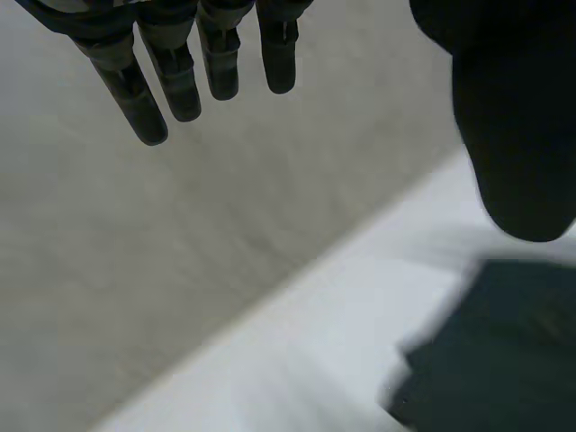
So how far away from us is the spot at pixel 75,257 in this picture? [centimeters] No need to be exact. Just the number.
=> 56
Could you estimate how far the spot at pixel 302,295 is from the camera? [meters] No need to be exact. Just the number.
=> 0.64
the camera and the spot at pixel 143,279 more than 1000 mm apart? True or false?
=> False.
